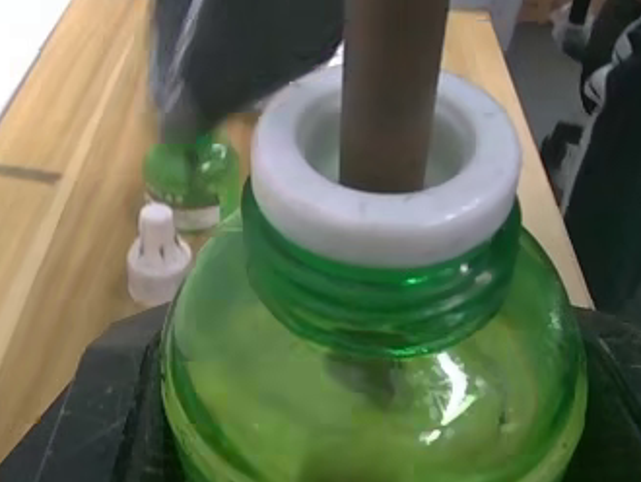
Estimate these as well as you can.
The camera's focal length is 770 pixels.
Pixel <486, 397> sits 0.07 metres from the camera.
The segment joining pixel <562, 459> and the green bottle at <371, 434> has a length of 0.02 metres.
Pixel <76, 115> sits 0.41 metres from the camera.
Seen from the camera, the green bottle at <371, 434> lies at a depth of 0.06 metres.
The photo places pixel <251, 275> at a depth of 0.07 metres.
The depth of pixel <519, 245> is 0.07 metres.
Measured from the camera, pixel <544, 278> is 0.07 metres away.
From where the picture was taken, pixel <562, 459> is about 0.07 metres away.
